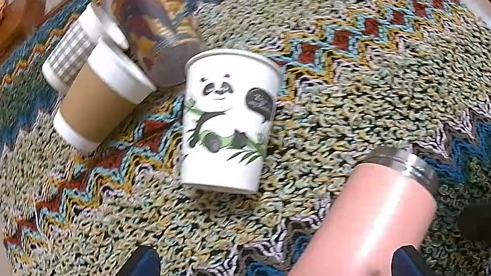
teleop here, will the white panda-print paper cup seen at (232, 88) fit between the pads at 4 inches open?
Yep.

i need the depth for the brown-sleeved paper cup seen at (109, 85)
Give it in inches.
7.3 inches.

